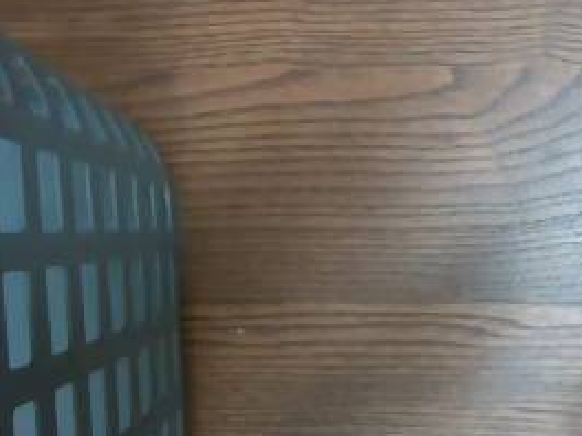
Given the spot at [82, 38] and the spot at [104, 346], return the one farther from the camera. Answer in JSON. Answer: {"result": "spot at [82, 38]"}
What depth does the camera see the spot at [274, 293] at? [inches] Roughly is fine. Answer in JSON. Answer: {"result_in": 15}
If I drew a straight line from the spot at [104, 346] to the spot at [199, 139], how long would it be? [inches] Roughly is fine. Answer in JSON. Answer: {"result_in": 6}
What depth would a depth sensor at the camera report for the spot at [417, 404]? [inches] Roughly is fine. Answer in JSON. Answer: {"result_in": 14}
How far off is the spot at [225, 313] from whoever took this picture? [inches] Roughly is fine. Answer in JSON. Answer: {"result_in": 15}
